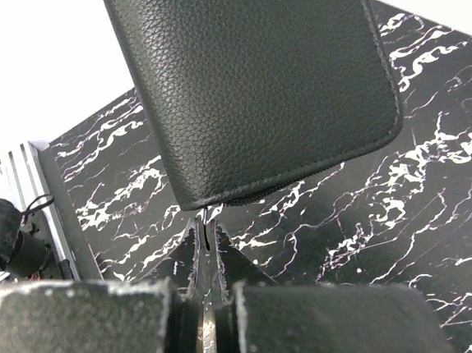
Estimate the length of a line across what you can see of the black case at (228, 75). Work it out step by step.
Actual size ≈ 10.2 cm
Edge pixels: (143, 104), (375, 27)
Apparent size = √((375 − 143)² + (104 − 27)²) = 244 px
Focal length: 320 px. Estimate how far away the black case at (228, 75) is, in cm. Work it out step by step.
Depth = focal length × actual size ÷ apparent size = 320 × 10.2 ÷ 244 = 13.4 cm
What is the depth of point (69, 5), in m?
0.577
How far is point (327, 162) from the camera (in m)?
0.130
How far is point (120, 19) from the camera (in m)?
0.136
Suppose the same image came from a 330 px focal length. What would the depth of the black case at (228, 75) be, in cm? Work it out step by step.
Depth = focal length × actual size ÷ apparent size = 330 × 10.2 ÷ 244 = 13.8 cm
